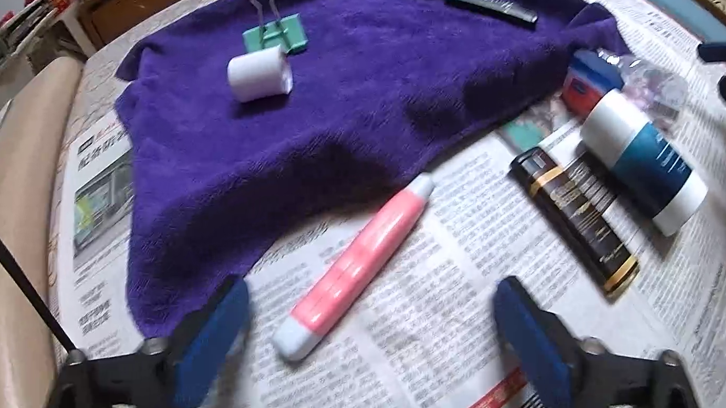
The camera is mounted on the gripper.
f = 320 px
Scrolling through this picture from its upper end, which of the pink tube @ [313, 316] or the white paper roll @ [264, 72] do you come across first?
the white paper roll
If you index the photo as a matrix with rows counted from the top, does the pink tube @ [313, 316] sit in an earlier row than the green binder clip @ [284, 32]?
no
